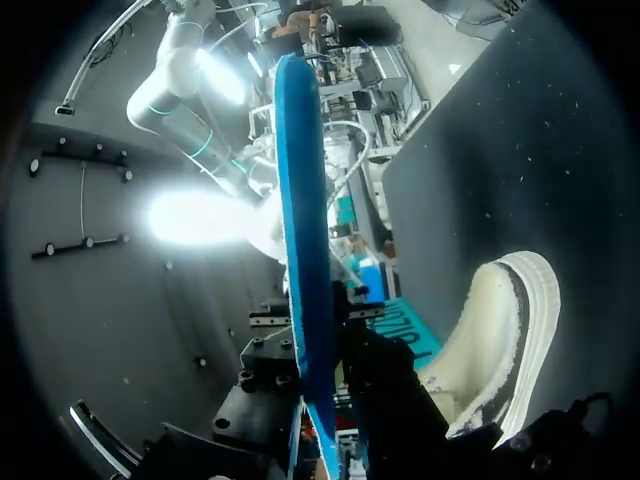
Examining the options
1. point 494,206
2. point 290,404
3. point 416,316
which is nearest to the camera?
point 290,404

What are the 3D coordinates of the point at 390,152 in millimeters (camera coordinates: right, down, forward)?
(390, -572, 1154)

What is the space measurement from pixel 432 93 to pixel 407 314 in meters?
1.548

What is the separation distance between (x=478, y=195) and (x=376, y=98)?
208.1 cm

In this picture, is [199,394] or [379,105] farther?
[199,394]

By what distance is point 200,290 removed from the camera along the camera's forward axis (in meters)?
2.845

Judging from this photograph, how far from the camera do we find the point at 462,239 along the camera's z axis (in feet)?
0.739

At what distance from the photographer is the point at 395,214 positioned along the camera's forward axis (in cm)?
55.2

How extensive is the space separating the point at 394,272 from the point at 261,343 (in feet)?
4.398

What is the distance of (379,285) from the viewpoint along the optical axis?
1.401 meters

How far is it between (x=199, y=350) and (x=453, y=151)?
348.0 cm

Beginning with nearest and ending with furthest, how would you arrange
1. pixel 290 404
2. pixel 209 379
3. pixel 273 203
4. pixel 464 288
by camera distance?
pixel 290 404 < pixel 464 288 < pixel 273 203 < pixel 209 379

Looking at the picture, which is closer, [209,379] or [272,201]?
[272,201]

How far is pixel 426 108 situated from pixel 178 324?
12.041 feet

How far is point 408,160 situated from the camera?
1.158 ft

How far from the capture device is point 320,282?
6.4cm

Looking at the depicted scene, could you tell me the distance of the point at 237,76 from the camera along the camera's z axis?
3835mm

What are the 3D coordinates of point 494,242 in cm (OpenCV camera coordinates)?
(16.4, -0.4, 15.8)

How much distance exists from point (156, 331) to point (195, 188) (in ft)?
7.713

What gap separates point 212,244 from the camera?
3351mm

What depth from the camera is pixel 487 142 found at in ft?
0.427

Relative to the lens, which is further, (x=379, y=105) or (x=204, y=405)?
(x=204, y=405)

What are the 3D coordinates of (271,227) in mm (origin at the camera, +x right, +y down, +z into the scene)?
(-89, -31, 334)
